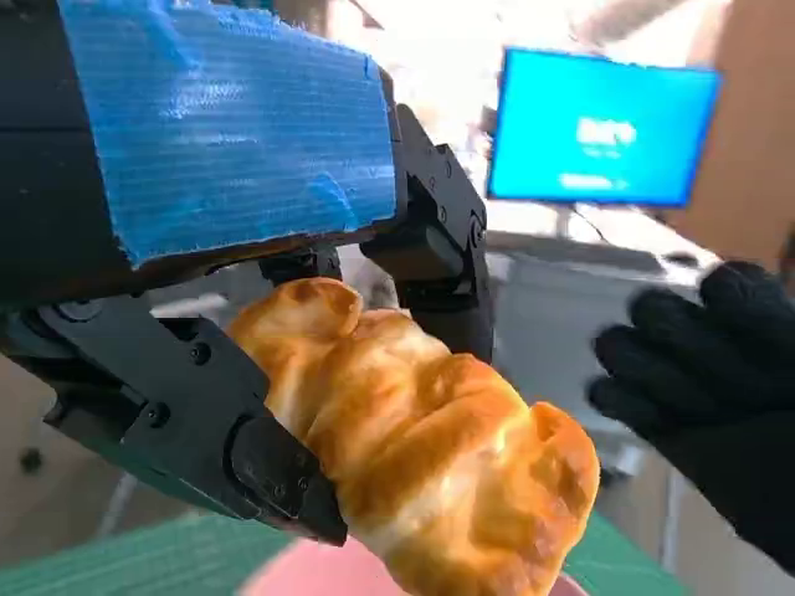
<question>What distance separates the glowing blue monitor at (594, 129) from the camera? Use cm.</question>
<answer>~114.0 cm</answer>
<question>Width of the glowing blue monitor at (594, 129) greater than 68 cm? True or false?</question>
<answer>false</answer>
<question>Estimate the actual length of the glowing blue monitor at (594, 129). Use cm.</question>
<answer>~49.7 cm</answer>
